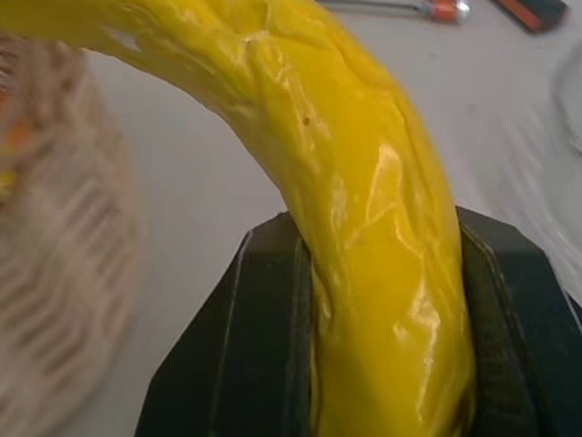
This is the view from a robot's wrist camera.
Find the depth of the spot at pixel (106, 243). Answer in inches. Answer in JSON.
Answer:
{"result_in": 8}
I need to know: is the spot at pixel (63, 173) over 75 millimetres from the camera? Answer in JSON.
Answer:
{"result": true}
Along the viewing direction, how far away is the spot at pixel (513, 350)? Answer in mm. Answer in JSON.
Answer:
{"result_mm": 62}
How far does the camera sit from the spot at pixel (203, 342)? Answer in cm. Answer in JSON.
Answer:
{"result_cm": 7}
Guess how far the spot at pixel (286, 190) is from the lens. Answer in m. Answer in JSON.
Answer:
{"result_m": 0.08}
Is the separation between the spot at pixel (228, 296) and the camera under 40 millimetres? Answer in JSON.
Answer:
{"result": false}
